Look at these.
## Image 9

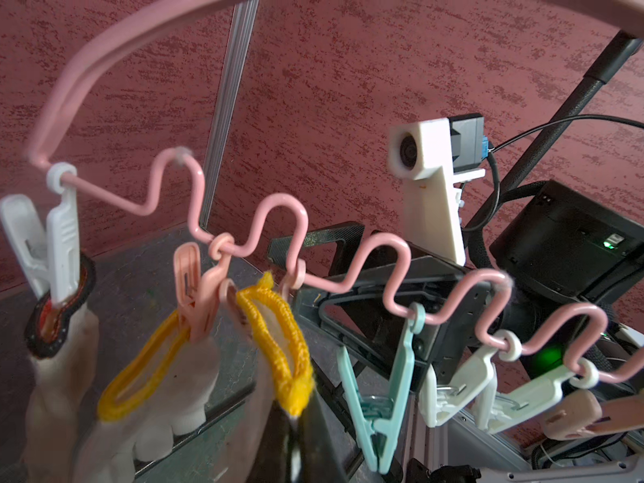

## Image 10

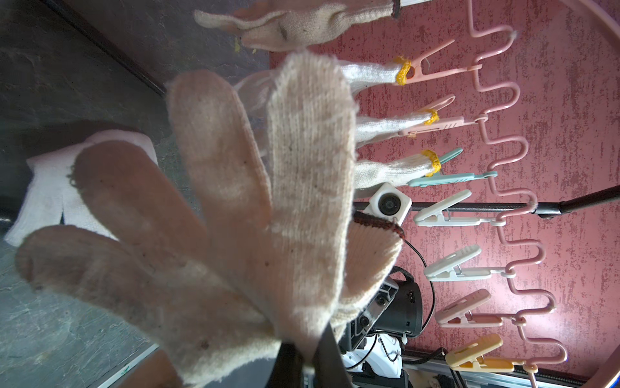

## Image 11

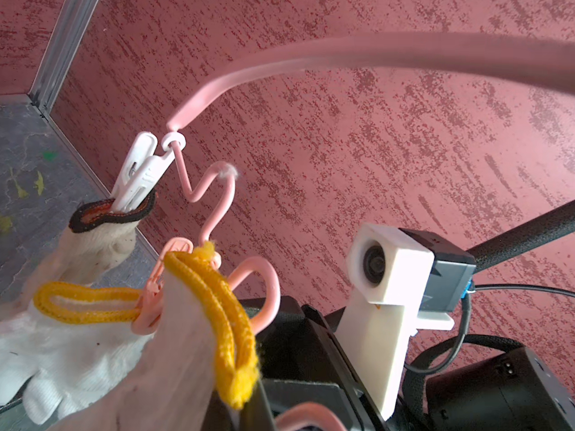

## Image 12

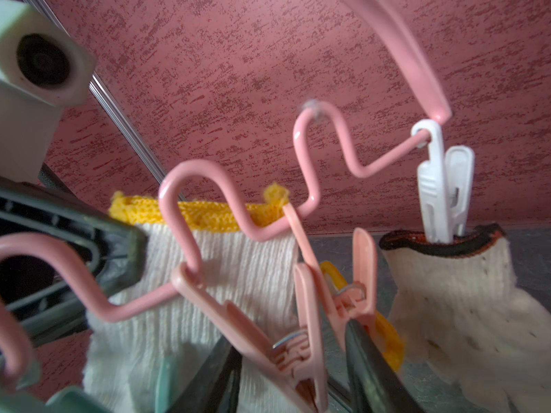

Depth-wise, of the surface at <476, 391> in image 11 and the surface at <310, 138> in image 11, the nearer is the surface at <476, 391> in image 11.
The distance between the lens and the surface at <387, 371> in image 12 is 6.5 cm.
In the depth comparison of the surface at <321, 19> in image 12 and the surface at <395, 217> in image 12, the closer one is the surface at <321, 19> in image 12.
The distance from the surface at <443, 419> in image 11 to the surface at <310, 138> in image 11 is 36.6 cm.
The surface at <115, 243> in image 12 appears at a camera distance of 8.2 cm.
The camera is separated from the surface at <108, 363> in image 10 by 25.6 cm.
